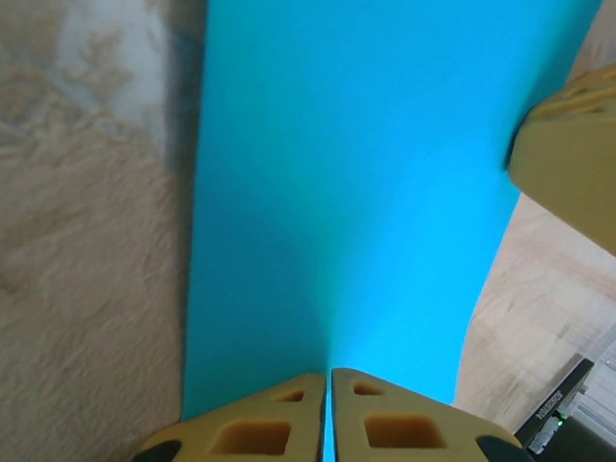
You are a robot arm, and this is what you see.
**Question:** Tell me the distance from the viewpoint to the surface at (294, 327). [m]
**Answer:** 0.076

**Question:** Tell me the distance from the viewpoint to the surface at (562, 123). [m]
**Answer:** 0.088

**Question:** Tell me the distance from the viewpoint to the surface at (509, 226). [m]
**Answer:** 0.123

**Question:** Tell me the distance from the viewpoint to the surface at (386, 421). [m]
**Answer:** 0.071

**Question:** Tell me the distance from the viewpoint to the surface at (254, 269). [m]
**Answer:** 0.063

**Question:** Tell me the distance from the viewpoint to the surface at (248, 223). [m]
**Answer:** 0.059

